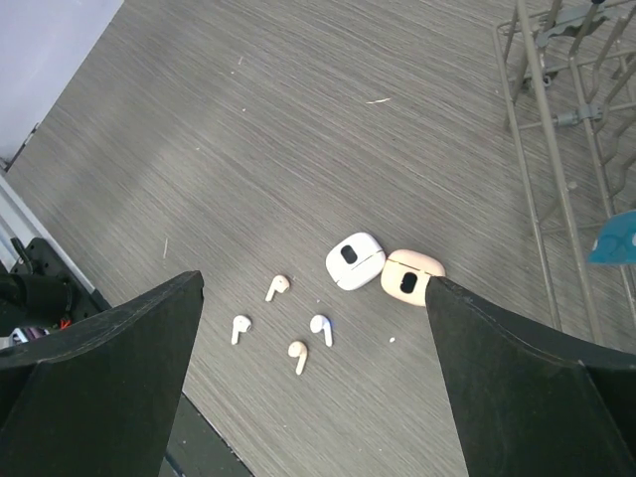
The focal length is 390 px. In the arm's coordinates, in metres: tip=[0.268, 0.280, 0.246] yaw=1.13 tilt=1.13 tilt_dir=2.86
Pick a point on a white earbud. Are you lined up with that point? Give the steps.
White earbud: pixel (321, 323)
Where the gripper would land if lowered vertically: (396, 312)
Error right in the image: about -0.070 m
Error up in the image: about -0.011 m
Image right, in the arm's axes = (cos(yaw), sin(yaw)) = (cos(1.13), sin(1.13)) = (0.427, 0.904)
Image up, in the arm's axes = (-sin(yaw), cos(yaw)) = (-0.904, 0.427)
Move = error right * image right + error up * image up = -0.070 * (0.427, 0.904) + (-0.011) * (-0.904, 0.427) = (-0.020, -0.068) m
Goal = tip + move = (0.268, 0.280) + (-0.020, -0.068) = (0.248, 0.212) m
Distance to move = sqrt((-0.020)^2 + (-0.068)^2) = 0.071 m
Lined up (within 0.02 m)? 0.071 >= 0.02, so no
